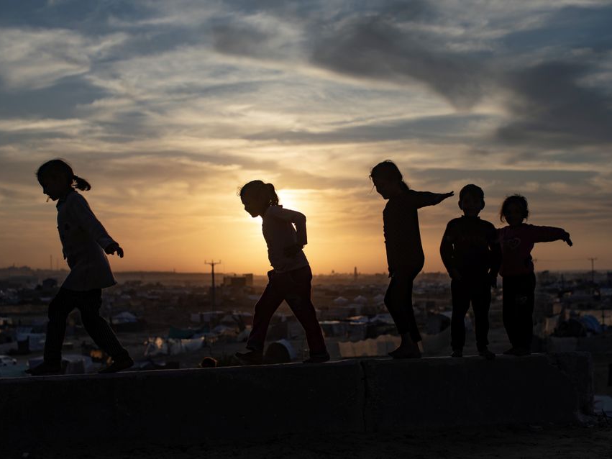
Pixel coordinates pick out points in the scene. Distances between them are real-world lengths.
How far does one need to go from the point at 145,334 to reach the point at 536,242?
56866 mm

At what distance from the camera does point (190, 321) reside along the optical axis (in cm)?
7476

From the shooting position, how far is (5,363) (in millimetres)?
34151

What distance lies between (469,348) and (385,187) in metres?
31.1

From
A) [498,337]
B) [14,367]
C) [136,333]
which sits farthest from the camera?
[136,333]

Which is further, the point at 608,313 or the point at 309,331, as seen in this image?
the point at 608,313

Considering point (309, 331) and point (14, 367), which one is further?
point (14, 367)

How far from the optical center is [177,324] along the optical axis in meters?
72.7

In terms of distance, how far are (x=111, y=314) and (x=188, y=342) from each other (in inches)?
1420

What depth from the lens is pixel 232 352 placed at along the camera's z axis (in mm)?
38246

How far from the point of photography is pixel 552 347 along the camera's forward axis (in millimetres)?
31646

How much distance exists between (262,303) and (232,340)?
143 ft

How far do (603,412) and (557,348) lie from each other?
90.3ft

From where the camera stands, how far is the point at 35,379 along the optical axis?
503cm

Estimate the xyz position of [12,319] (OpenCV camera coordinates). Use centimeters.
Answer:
(-3131, 964, 7646)

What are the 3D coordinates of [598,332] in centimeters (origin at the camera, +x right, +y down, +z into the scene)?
(1619, 571, 3851)

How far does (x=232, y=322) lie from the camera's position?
63.0 metres

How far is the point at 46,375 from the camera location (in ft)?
17.0

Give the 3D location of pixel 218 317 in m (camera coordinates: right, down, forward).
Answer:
(-8.33, 8.45, 68.00)

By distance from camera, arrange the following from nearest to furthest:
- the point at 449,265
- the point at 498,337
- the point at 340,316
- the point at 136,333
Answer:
the point at 449,265
the point at 498,337
the point at 136,333
the point at 340,316

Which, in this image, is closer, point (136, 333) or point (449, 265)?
point (449, 265)

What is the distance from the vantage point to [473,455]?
4.97 meters

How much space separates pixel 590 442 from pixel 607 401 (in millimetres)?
13090
